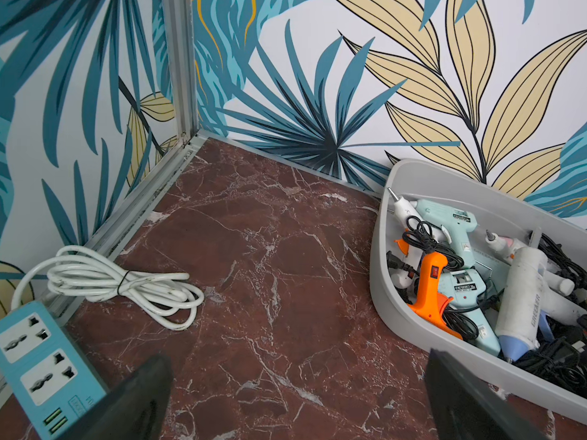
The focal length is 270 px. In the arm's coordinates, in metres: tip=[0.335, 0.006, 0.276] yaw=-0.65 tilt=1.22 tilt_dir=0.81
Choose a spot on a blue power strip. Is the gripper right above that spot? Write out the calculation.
Blue power strip: at (57, 386)
Spot straight below the gripper: (228, 433)
Gap right in the picture ≈ -0.165 m
Gap up in the picture ≈ 0.028 m
Picture right, in the arm's axes = (cos(yaw), sin(yaw)) = (cos(-0.65), sin(-0.65)) = (0.796, -0.605)
Picture up, in the arm's axes = (-sin(yaw), cos(yaw)) = (0.605, 0.796)
Move = gap right × picture right + gap up × picture up = -0.165 × (0.796, -0.605) + 0.028 × (0.605, 0.796) = (-0.114, 0.122) m
New position = tip + move = (0.335, 0.006) + (-0.114, 0.122) = (0.221, 0.128) m
Length of the move = √((-0.114)² + 0.122²) = 0.167 m
Lined up (within 0.02 m)? 0.167 ≥ 0.02, so no
